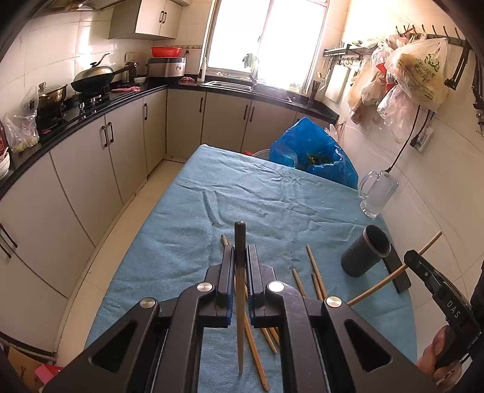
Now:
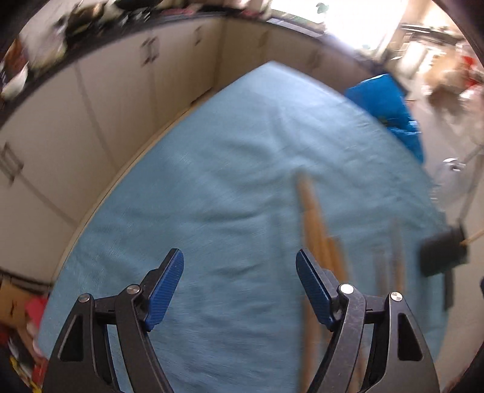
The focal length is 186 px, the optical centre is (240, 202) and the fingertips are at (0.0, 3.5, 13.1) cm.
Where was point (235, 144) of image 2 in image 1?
[182, 230]
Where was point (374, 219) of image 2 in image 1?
[288, 251]
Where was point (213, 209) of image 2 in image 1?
[177, 269]
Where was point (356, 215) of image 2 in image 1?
[271, 252]
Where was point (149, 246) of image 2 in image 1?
[149, 294]
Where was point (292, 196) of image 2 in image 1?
[221, 253]
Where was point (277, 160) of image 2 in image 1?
[209, 232]
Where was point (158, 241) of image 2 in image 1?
[153, 291]
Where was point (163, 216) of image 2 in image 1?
[152, 278]
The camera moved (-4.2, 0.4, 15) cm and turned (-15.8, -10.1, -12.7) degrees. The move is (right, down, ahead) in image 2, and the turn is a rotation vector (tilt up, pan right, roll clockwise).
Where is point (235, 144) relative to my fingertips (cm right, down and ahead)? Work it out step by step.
Match in image 1: (182, 230)
Lens distortion: too large to triangulate
Depth ≈ 21.9 cm
Right of the camera ≈ -0.6 cm
Down from the camera ≈ -7.0 cm
From the fingertips = (right, down, depth) - fingertips = (-0.6, -7.0, 21.9) - (0.0, 3.5, 13.1) = (-0.6, -10.5, 8.8) cm
Between the fingers? no
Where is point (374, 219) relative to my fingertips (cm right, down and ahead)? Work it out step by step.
Match in image 1: (288, 251)
Lens distortion: too large to triangulate
Depth ≈ 21.5 cm
Right of the camera ≈ 19.1 cm
Down from the camera ≈ 2.4 cm
From the fingertips = (right, down, depth) - fingertips = (19.1, 2.4, 21.5) - (0.0, 3.5, 13.1) = (19.1, -1.1, 8.4) cm
Between the fingers? no
